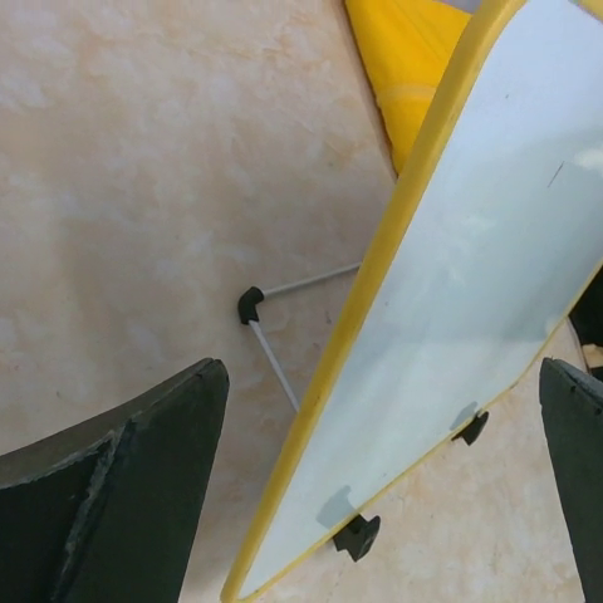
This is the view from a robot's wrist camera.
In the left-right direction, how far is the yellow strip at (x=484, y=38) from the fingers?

right 2.2 cm

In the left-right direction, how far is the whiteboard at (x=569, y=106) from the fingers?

right 6.1 cm

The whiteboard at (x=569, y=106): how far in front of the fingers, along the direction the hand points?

around 8.1 cm

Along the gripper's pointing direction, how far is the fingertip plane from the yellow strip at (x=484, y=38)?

around 3.5 cm

